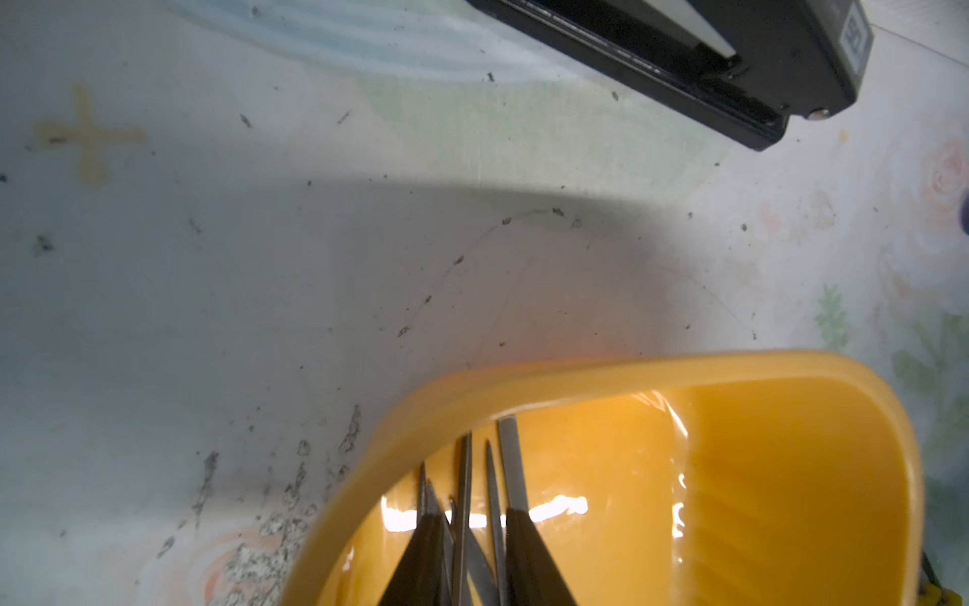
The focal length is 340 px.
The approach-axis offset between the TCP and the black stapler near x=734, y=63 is 81 millimetres.
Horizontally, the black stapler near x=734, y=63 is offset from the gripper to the right.
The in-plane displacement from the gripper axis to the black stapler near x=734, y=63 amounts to 90 millimetres right and 110 millimetres up.
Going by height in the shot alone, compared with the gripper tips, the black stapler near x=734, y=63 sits higher.
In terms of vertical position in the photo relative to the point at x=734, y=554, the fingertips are further up.
